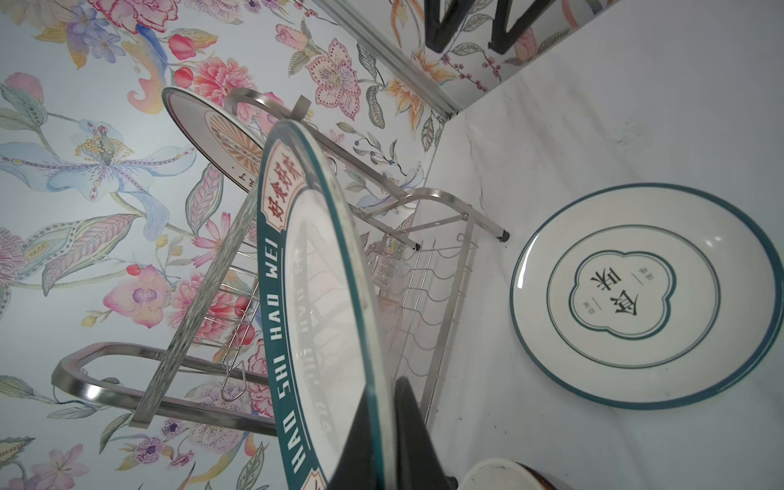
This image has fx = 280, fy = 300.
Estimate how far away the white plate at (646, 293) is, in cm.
24.5
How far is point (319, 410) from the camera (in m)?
0.176
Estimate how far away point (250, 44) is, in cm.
59.5
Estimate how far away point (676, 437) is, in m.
0.202
